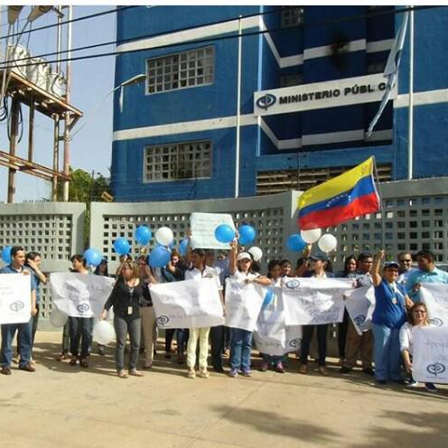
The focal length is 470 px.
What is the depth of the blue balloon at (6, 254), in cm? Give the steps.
Endpoints: (6, 245), (5, 264)
Real span ≈ 32.5 cm
Span in pixels = √((6 − 5)² + (264 − 245)²) = 19 px
Depth = focal length × real span / span in pixels = 470 × 32.5 / 19 = 803.9 cm
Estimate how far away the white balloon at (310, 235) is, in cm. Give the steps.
Endpoints: (300, 234), (321, 234)
Real span ≈ 34.5 cm
Span in pixels = 321 − 300 = 21 px
Depth = focal length × real span / span in pixels = 470 × 34.5 / 21 = 772.1 cm
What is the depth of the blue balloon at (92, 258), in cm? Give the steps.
Endpoints: (84, 257), (103, 257)
Real span ≈ 30.3 cm
Span in pixels = 103 − 84 = 19 px
Depth = focal length × real span / span in pixels = 470 × 30.3 / 19 = 749.5 cm
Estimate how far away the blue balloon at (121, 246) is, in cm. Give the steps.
Endpoints: (121, 237), (121, 255)
Real span ≈ 31.9 cm
Span in pixels = 255 − 237 = 18 px
Depth = focal length × real span / span in pixels = 470 × 31.9 / 18 = 832.9 cm
